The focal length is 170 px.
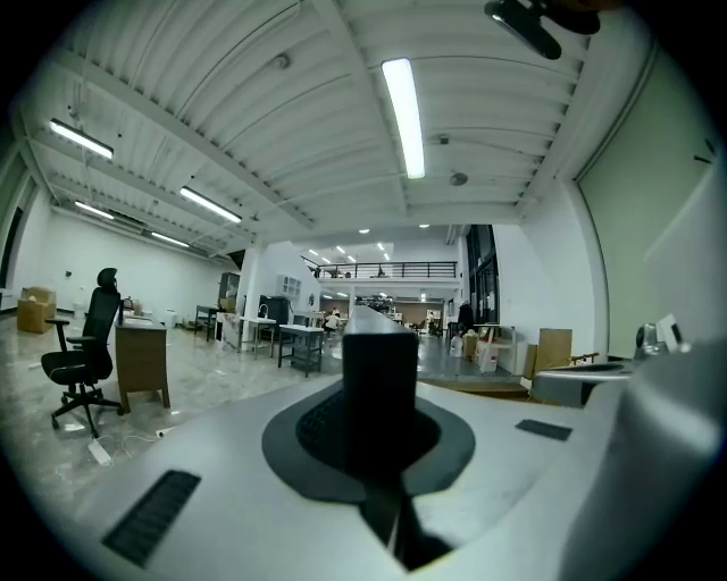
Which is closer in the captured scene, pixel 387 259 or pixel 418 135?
pixel 418 135

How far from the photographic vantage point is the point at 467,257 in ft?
19.734

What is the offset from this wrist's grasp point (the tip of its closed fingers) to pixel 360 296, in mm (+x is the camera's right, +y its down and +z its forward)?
(-60, 270, 7387)

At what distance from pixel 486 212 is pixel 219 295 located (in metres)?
6.811

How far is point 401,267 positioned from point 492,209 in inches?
174.69

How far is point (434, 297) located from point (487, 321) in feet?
8.074

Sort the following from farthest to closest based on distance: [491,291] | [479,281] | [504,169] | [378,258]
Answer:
[378,258]
[479,281]
[491,291]
[504,169]

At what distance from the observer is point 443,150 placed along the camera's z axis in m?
1.537

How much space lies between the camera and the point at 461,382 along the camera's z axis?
6.793 feet

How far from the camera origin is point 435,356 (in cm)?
347.5

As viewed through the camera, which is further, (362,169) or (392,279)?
(392,279)

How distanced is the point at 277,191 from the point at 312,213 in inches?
33.11

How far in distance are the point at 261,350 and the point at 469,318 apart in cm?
659.2

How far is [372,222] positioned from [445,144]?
1.719m

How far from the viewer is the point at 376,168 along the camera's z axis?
76.76 inches

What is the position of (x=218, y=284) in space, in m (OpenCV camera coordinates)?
(-4.712, -0.168, 4.724)

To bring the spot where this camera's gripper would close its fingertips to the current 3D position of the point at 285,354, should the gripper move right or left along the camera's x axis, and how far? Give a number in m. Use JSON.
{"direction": "left", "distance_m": 1.608}

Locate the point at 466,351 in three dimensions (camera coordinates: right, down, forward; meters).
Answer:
(2.222, 1.321, 3.227)

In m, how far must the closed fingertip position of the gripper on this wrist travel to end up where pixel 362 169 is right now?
2.482

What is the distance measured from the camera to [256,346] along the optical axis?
10.561ft

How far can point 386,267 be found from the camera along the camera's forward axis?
269.17 inches

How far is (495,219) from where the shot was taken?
2.290 metres

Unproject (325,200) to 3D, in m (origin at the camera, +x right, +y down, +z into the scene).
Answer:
(-0.618, -1.519, 2.707)

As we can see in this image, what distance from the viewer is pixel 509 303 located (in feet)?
9.077

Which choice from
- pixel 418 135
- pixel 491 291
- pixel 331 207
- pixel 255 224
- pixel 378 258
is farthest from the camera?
pixel 378 258

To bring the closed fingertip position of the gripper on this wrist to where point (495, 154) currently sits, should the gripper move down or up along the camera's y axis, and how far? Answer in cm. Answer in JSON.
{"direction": "up", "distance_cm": 162.4}

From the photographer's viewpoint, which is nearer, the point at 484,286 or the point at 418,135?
the point at 418,135
